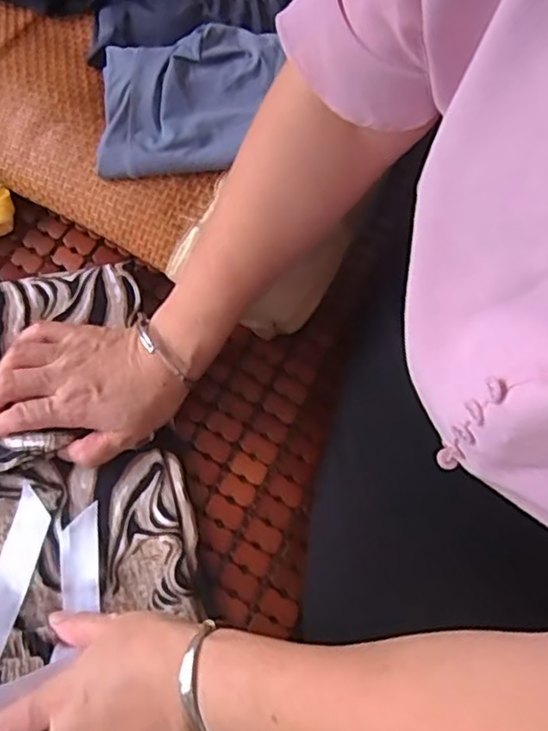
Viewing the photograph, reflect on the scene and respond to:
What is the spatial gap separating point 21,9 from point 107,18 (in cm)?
8.6

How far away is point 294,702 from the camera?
31.2 cm

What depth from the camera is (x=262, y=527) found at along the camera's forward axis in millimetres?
472

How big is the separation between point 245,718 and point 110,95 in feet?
1.317

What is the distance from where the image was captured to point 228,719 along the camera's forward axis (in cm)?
32.8

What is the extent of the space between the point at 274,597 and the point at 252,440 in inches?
4.16

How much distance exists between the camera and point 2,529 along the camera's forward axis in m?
0.438

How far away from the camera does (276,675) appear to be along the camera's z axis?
1.060ft

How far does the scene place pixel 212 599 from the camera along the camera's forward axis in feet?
1.470

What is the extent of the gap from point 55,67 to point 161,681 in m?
0.436

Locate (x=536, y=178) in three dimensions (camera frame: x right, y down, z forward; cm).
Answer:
(9.3, -7.0, 24.8)

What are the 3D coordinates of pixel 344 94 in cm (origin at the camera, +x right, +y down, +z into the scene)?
(3.5, -14.3, 33.7)

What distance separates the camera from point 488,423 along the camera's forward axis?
1.014 ft

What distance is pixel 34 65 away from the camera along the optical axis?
1.571ft

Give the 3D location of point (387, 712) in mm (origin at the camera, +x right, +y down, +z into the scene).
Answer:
(42, 138, 289)

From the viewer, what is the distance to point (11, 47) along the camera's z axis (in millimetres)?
480

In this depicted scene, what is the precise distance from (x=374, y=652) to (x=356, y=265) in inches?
12.27
